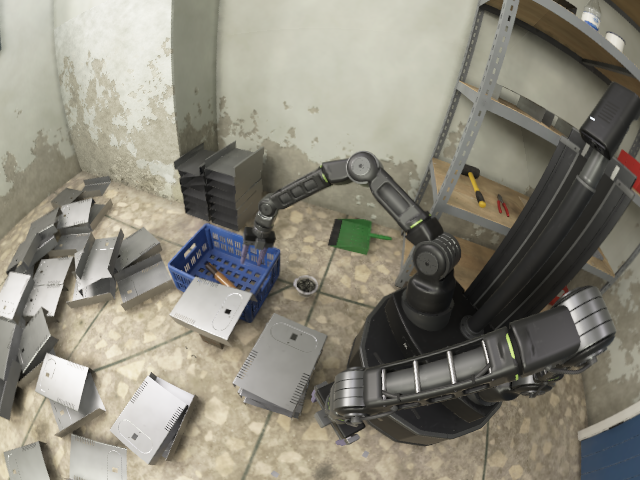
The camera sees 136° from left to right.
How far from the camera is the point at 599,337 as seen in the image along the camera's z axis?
0.577 ft

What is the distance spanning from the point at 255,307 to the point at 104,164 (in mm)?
1683

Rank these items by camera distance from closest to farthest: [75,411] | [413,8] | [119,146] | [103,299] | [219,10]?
1. [75,411]
2. [413,8]
3. [103,299]
4. [219,10]
5. [119,146]

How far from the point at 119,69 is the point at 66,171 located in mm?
1231

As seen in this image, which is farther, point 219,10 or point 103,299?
point 219,10

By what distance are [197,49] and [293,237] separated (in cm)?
115.2

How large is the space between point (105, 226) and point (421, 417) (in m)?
1.841

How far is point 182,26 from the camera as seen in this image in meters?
0.864

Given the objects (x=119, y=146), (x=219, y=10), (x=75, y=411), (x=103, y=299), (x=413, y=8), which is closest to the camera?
(x=75, y=411)

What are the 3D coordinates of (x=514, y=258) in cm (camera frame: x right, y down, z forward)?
(53.6, 5.1, 60.8)

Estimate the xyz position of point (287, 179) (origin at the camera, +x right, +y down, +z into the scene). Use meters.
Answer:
(-0.200, -0.373, 1.625)

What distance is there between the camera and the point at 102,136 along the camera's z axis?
4.440 ft

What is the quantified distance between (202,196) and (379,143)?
3.240 feet

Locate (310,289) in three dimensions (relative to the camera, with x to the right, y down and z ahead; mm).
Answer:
(-42, 218, 1172)

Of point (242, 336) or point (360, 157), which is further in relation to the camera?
point (242, 336)

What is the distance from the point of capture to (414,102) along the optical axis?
1117mm

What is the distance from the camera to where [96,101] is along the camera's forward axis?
116.9cm

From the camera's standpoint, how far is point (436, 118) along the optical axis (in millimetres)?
1131

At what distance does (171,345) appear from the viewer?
0.904 m

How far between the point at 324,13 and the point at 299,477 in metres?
1.852

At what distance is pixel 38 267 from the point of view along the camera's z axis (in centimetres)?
90.8

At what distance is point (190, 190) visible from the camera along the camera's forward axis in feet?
4.584
